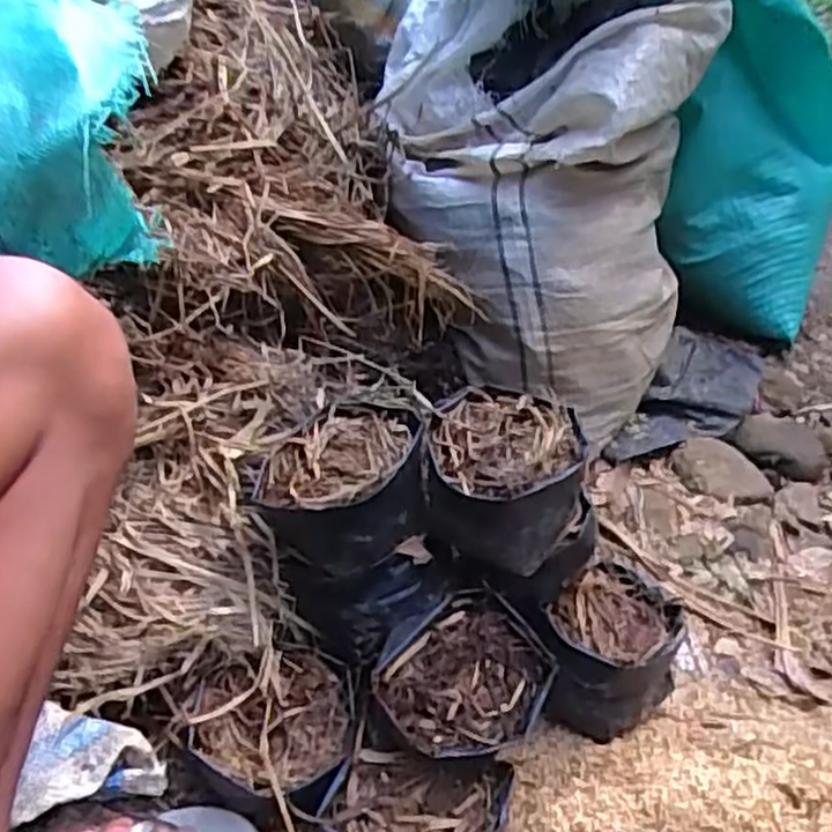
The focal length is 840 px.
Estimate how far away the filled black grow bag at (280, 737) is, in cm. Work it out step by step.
Edges: (271, 651), (271, 821)
Physical size ≈ 12.8 cm
Size in pixels = 821 - 651 = 170 px
Distance from the camera = focal length * physical size / size in pixels = 840 * 12.8 / 170 = 63.2 cm
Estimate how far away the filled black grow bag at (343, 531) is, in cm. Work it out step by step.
Edges: (417, 423), (352, 666)
Physical size ≈ 19.6 cm
Size in pixels = sqrt((417 - 352)^2 + (666 - 423)^2) = 252 px
Distance from the camera = focal length * physical size / size in pixels = 840 * 19.6 / 252 = 65.3 cm
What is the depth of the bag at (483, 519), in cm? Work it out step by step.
Edges: (505, 389), (505, 572)
Physical size ≈ 13.9 cm
Size in pixels = 572 - 389 = 183 px
Distance from the camera = focal length * physical size / size in pixels = 840 * 13.9 / 183 = 63.8 cm
